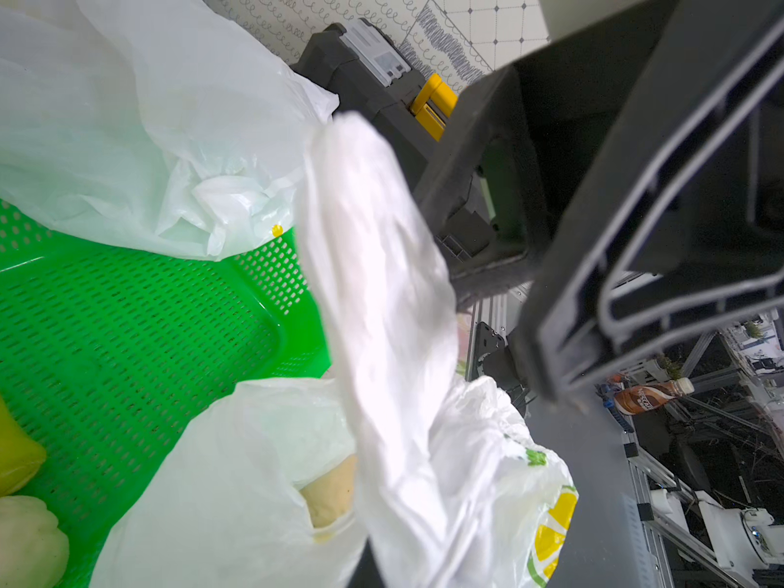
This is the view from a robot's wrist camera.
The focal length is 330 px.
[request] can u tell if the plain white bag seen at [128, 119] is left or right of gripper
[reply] left
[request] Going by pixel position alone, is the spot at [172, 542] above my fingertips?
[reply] no
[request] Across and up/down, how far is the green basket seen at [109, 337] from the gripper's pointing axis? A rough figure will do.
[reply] left 26 centimetres, down 8 centimetres
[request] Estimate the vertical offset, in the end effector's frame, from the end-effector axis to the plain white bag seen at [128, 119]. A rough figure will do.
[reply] up 8 centimetres
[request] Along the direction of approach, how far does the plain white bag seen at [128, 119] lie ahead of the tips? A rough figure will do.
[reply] 22 centimetres
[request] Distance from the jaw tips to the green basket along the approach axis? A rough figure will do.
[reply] 17 centimetres
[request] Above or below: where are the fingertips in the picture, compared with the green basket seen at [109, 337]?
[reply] below
